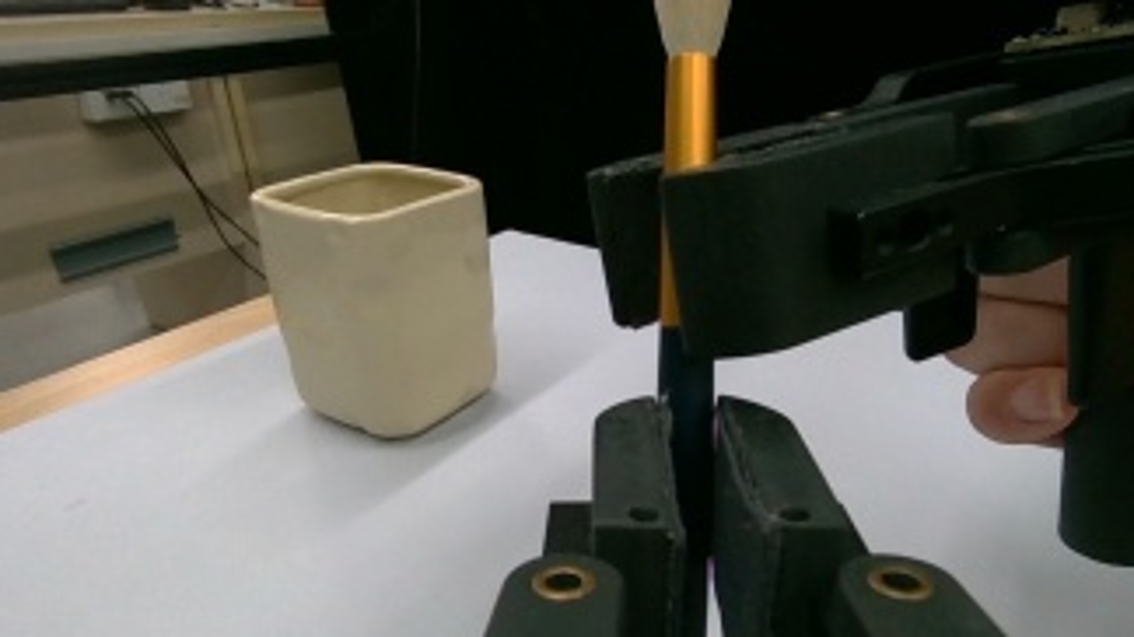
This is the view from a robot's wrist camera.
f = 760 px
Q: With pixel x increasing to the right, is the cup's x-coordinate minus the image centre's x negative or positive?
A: negative
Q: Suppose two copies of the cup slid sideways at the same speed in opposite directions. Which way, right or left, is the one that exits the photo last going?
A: right
